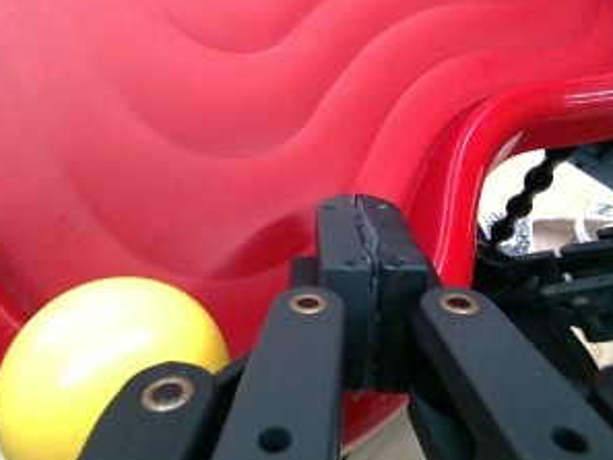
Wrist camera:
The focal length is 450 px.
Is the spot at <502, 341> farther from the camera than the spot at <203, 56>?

No

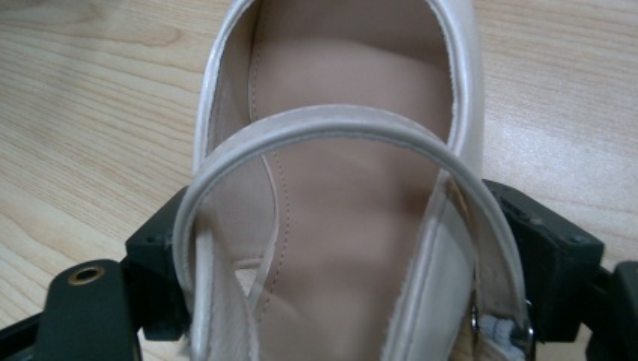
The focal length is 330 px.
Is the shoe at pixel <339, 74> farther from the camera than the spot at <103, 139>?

No

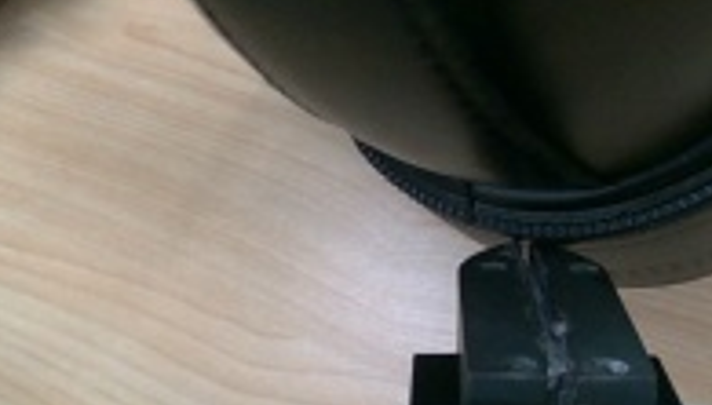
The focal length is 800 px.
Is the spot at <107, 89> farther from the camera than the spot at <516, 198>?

Yes

